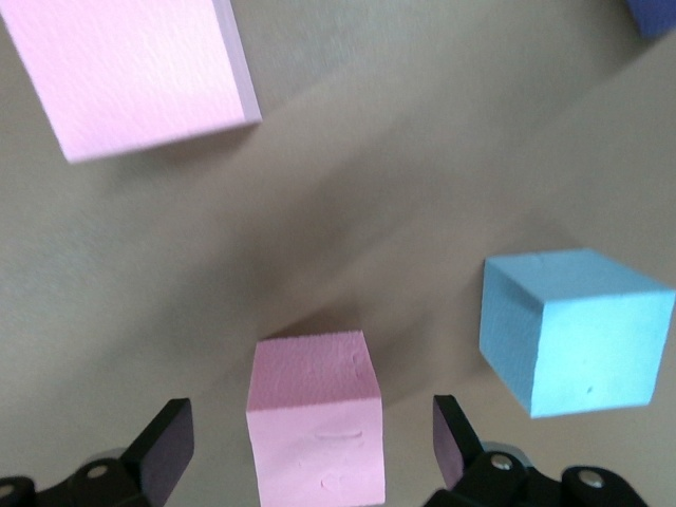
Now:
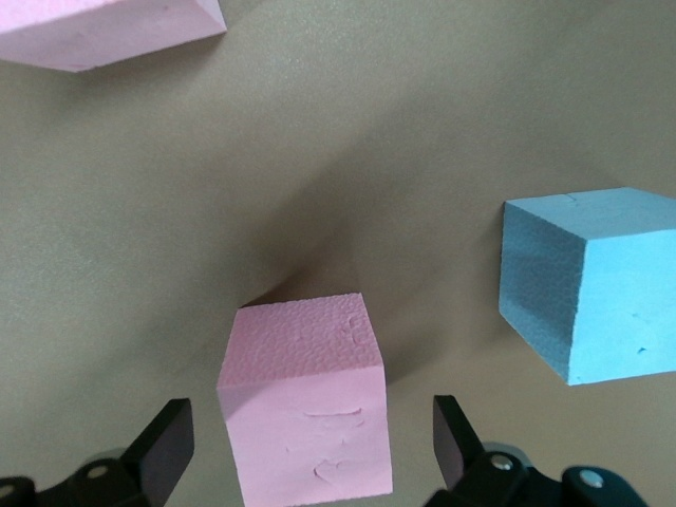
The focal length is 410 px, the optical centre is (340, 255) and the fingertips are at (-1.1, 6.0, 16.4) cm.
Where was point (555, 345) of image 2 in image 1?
[521, 384]
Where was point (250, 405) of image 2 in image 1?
[273, 428]
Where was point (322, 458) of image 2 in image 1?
[328, 473]
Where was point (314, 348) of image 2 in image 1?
[324, 380]
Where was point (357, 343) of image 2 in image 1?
[359, 377]
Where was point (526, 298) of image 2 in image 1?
[500, 342]
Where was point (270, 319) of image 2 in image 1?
[286, 353]
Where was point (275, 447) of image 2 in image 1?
[290, 462]
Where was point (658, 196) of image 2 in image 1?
[610, 260]
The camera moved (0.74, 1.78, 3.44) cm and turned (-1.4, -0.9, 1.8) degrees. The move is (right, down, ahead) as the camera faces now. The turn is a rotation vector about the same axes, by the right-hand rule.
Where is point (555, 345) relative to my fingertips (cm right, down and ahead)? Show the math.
Match in image 1: (521, 384)
Lens distortion: small
Corrected for the turn = (521, 384) rotated by (1.4, 0.9, -1.8) degrees = (531, 368)
Disparity in x = 531 − 555 = -24 px
Pixels from centre = 531 − 340 = 191 px
Depth = (focal length × move right − pixels from centre × move ahead) / disparity = (410 × 0.74 − 191 × 3.44) / (-24) = (303.4 − 657.04) / (-24) = -353.64 / (-24) = 14.7 cm
Right of the camera = (x − centre x) × depth / focal length = (555 − 340) × 14.7 / 410 = 7.7 cm
Down from the camera = (y − centre y) × depth / focal length = (345 − 255) × 14.7 / 410 = 3.2 cm
From the fingertips = (right, down, depth) − fingertips = (7.7, 3.2, 14.7) − (-1.1, 6.0, 16.4) = (8.8, -2.8, -1.7) cm
If I closed now, would that point be between the fingertips? no
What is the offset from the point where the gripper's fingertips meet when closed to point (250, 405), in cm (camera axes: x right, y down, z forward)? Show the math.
Match in image 1: (273, 428)
Lens distortion: small
Corrected for the turn = (273, 428) rotated by (1.4, 0.9, -1.8) degrees = (285, 418)
Disparity in x = 285 − 250 = 35 px
Pixels from centre = 285 − 340 = -55 px
Depth = (focal length × move right − pixels from centre × move ahead) / disparity = (410 × 0.74 − (-55) × 3.44) / 35 = (303.4 − (-189.2)) / 35 = 492.6 / 35 = 14.1 cm
Right of the camera = (x − centre x) × depth / focal length = (250 − 340) × 14.1 / 410 = -3.1 cm
Down from the camera = (y − centre y) × depth / focal length = (405 − 255) × 14.1 / 410 = 5.2 cm
From the fingertips = (right, down, depth) − fingertips = (-3.1, 5.2, 14.1) − (-1.1, 6.0, 16.4) = (-2.0, -0.8, -2.3) cm
If I closed now, would that point be between the fingertips? maybe
